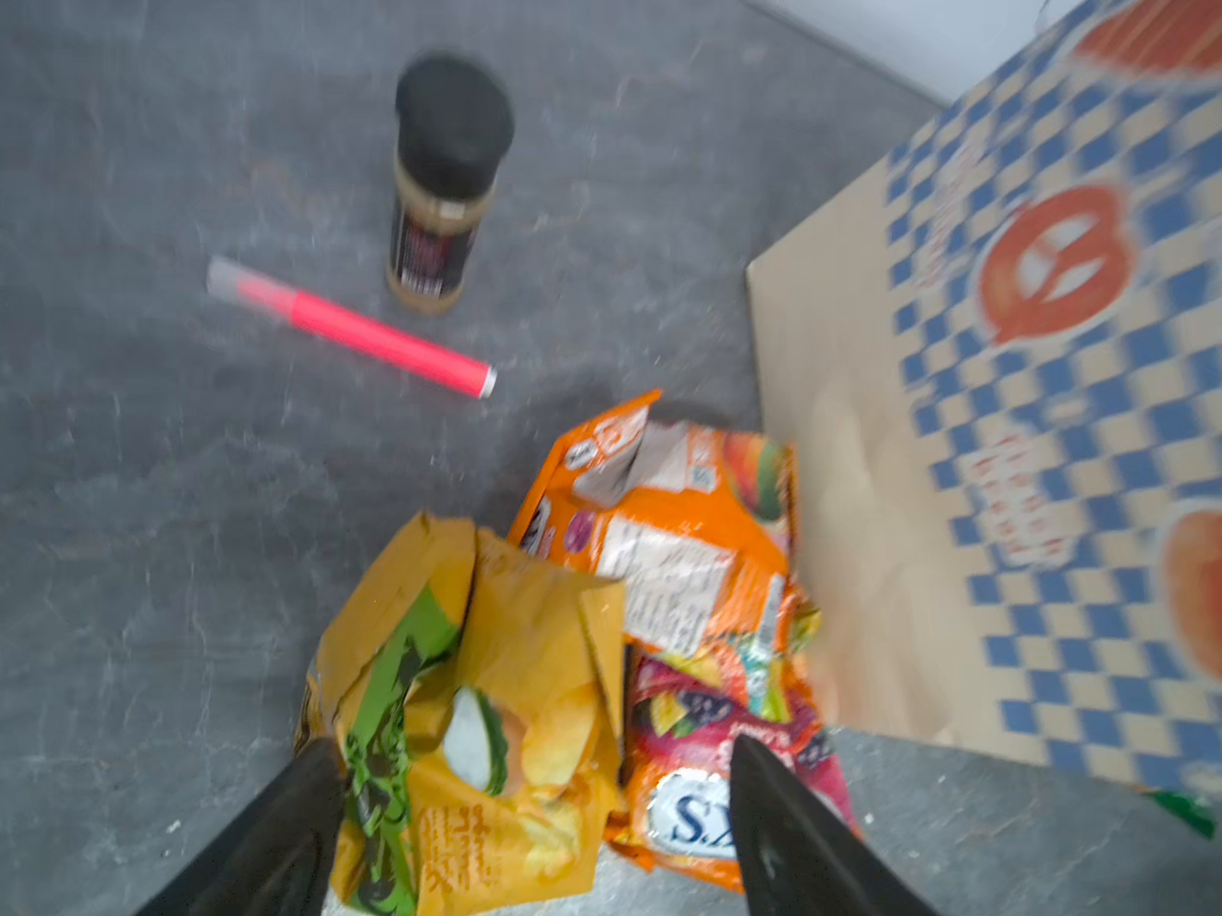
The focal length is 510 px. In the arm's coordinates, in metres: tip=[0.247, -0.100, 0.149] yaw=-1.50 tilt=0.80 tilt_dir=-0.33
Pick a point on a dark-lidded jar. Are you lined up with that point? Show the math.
Dark-lidded jar: pixel (453, 106)
Spot straight below the gripper: (431, 689)
Offset right in the image ≈ -0.010 m, ignoring height (the point only appears right of the landing spot because of the viewpoint)
Offset up in the image ≈ 0.180 m
Image right, in the arm's axes = (cos(yaw), sin(yaw)) = (cos(-1.50), sin(-1.50)) = (0.071, -0.997)
Image up, in the arm's axes = (-sin(yaw), cos(yaw)) = (0.997, 0.071)
Move = offset right × image right + offset up × image up = -0.010 × (0.071, -0.997) + 0.180 × (0.997, 0.071) = (0.179, 0.023) m
New position = tip + move = (0.247, -0.100) + (0.179, 0.023) = (0.426, -0.077) m
Distance to move = √(0.179² + 0.023²) = 0.180 m
Lined up (within 0.02 m)? 0.180 ≥ 0.02, so no
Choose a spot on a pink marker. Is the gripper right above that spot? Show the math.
Pink marker: pixel (234, 284)
Spot straight below the gripper: (431, 689)
Offset right in the image ≈ -0.086 m
Offset up in the image ≈ 0.156 m
Image right, in the arm's axes = (cos(yaw), sin(yaw)) = (cos(-1.50), sin(-1.50)) = (0.071, -0.997)
Image up, in the arm's axes = (-sin(yaw), cos(yaw)) = (0.997, 0.071)
Move = offset right × image right + offset up × image up = -0.086 × (0.071, -0.997) + 0.156 × (0.997, 0.071) = (0.149, 0.097) m
New position = tip + move = (0.247, -0.100) + (0.149, 0.097) = (0.396, -0.003) m
Distance to move = √(0.149² + 0.097²) = 0.178 m
Lined up (within 0.02 m)? 0.178 ≥ 0.02, so no
